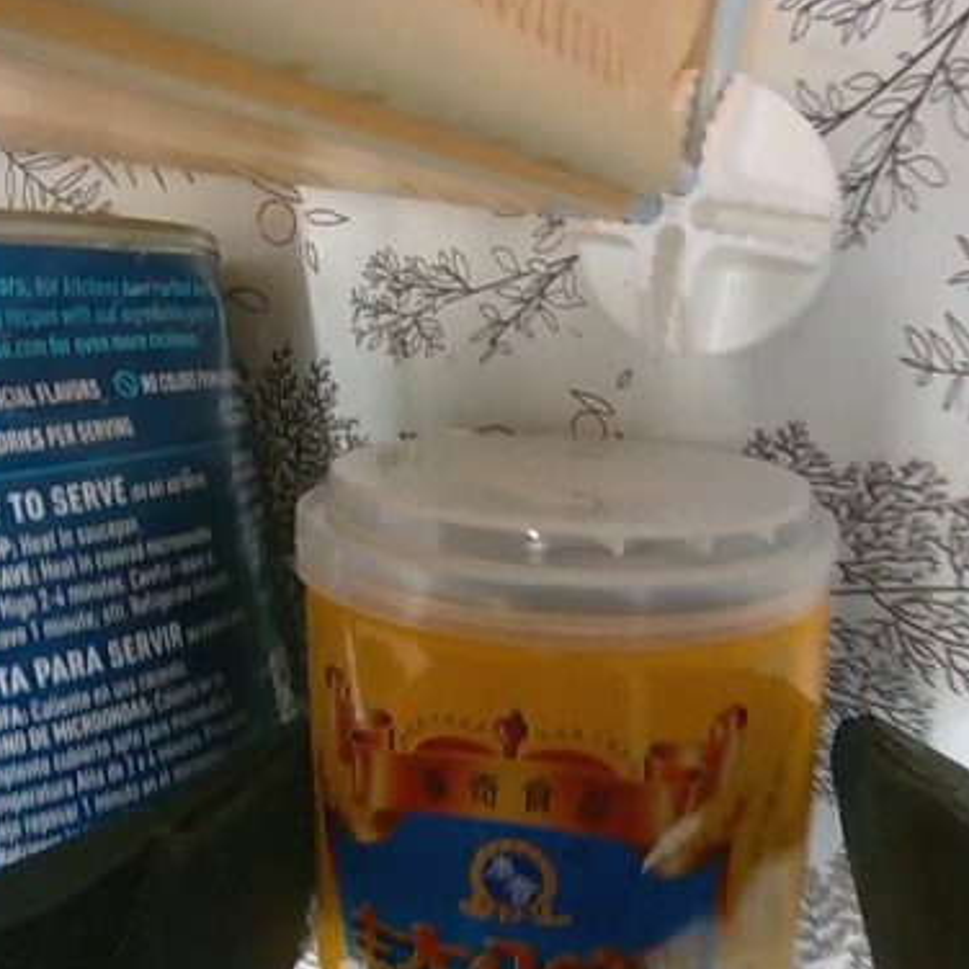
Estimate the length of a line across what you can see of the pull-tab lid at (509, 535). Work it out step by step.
Real size: about 6.3 cm
Opposite edges: (297, 525), (832, 551)
Size in pixels = sqrt((832 - 297)^2 + (551 - 525)^2) = 536 px
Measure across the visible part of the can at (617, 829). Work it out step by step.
Real size: about 6.0 cm
Opposite edges: (318, 829), (807, 829)
Size in pixels = 807 - 318 = 489 px
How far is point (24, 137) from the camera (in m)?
0.151
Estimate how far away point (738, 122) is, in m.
0.124
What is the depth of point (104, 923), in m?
0.084
